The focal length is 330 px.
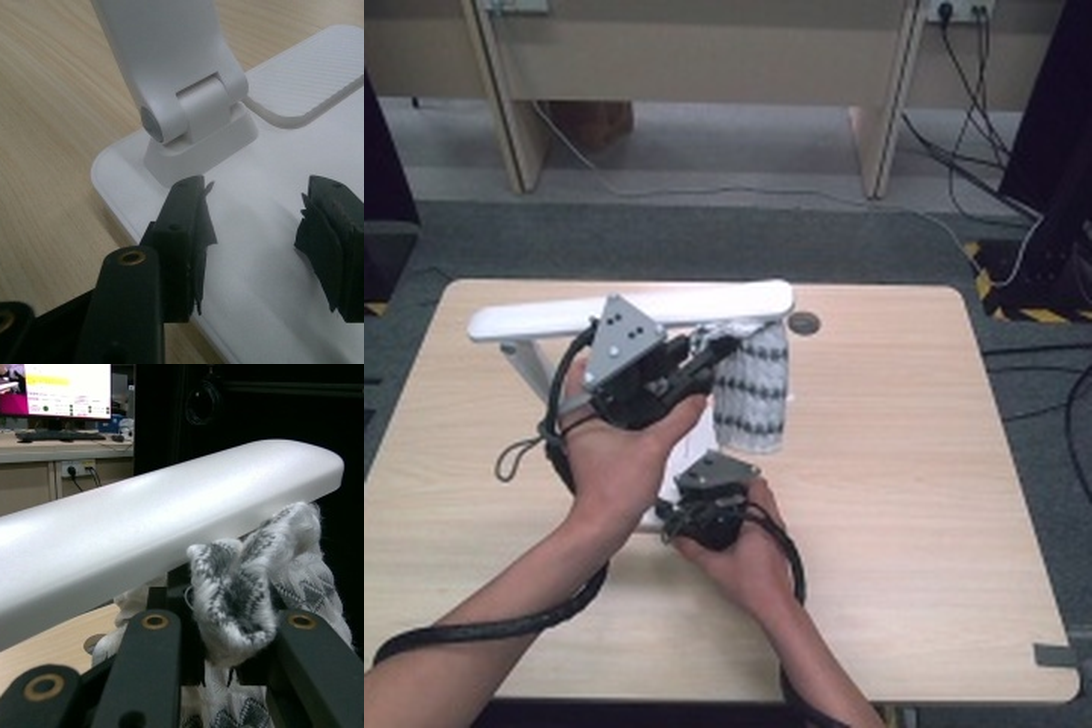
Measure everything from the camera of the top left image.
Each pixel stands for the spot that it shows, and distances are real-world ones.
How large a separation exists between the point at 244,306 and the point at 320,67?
0.390ft

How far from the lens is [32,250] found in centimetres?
13.6

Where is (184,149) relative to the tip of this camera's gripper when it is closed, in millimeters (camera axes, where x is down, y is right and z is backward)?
(-18, -23, -10)

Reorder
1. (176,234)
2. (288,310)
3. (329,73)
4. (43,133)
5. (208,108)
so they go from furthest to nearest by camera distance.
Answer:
(43,133) > (329,73) > (208,108) > (288,310) > (176,234)

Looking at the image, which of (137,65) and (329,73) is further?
(329,73)

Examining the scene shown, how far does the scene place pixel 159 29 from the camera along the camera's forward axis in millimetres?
101

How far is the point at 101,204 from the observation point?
0.15 metres

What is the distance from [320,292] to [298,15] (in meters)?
0.21

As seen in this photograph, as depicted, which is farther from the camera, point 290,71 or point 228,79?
point 290,71

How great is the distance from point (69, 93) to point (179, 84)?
0.371 ft

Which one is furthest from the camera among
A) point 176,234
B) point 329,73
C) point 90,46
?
point 90,46

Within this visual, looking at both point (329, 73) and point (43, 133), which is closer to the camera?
point (329, 73)

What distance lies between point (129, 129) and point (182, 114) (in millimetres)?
69

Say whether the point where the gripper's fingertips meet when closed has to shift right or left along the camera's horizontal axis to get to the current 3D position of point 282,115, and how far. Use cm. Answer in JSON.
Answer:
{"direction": "right", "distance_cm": 1.9}

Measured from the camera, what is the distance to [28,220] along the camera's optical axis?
14.6 cm

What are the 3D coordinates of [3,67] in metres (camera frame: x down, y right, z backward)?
(-0.074, -0.113, -0.227)

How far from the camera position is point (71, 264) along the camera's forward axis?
0.427ft

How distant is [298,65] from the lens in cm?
15.5

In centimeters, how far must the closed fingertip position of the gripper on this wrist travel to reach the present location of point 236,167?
2.1

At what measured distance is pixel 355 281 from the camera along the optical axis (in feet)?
0.21

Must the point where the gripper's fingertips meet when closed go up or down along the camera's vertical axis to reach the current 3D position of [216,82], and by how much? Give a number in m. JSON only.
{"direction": "up", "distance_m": 0.041}

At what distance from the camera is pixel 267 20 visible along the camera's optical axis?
0.23 metres

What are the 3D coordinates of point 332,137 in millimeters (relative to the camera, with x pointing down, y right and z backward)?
(-19, 63, -130)

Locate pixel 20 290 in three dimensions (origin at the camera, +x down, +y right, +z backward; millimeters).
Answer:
(39, -57, -127)

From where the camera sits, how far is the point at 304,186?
0.388 ft
